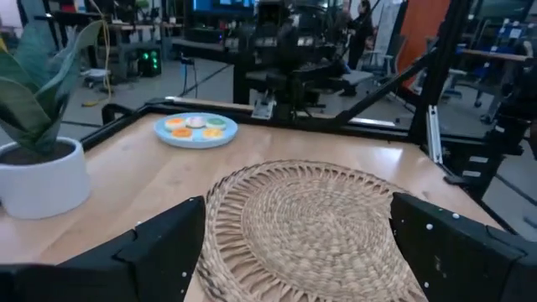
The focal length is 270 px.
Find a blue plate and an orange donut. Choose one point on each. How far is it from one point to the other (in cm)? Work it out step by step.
Blue plate: at (196, 143), depth ≈ 55.6 cm
Orange donut: at (183, 132), depth ≈ 58.3 cm
Offset across the image ≈ 4.3 cm
Depth offset = 58.3 - 55.6 = 2.7 cm
Total distance = sqrt(offset across the image^2 + depth offset^2) = sqrt(4.3^2 + 2.7^2) = 5.1 cm
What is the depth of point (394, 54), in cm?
416.3
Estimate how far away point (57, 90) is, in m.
0.31
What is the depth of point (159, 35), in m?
3.79
